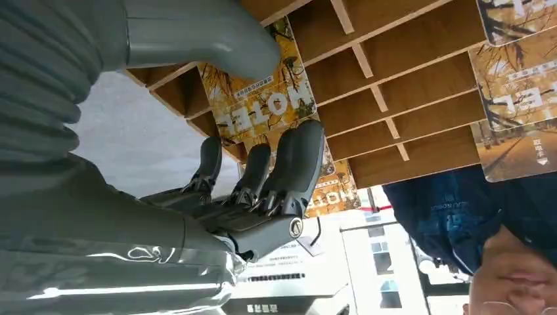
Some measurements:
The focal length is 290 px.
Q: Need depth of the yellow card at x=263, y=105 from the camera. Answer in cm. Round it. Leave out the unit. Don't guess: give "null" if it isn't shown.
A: 14
